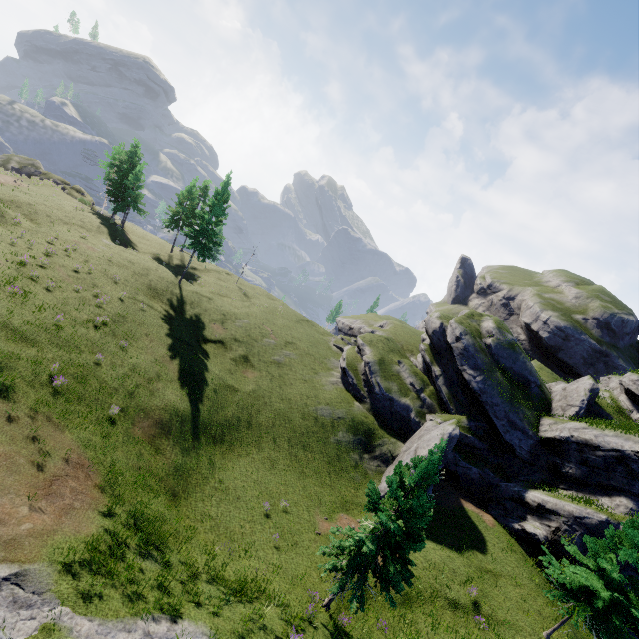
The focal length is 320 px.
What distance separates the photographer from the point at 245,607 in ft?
44.9

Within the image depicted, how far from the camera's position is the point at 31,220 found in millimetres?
34531

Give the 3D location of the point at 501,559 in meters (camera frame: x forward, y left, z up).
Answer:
(23.03, -13.14, -17.31)

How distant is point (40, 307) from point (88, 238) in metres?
20.4

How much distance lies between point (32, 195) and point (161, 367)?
3427 cm

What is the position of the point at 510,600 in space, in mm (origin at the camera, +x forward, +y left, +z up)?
(20203, -12090, -17772)

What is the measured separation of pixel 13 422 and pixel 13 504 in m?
4.44

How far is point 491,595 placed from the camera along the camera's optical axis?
20297 millimetres

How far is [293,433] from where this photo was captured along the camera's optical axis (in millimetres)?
30172

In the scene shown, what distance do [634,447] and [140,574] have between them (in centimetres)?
2990

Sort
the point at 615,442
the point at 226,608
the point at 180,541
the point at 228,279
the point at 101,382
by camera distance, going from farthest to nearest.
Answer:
the point at 228,279 → the point at 615,442 → the point at 101,382 → the point at 180,541 → the point at 226,608

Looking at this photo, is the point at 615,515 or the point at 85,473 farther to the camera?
the point at 615,515

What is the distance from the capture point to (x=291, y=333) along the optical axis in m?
46.8

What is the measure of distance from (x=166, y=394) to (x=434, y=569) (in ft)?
73.3

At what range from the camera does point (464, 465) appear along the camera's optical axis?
3005 cm

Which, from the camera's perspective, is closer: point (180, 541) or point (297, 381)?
point (180, 541)

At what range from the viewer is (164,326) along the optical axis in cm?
3191

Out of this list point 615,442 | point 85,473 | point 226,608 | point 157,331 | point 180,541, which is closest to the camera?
point 226,608

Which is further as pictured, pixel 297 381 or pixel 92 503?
pixel 297 381

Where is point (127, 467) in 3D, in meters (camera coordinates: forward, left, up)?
(17.67, 10.63, -8.20)

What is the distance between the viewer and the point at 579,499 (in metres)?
23.2

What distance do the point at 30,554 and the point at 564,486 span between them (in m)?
33.2

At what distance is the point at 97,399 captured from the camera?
19.5 m
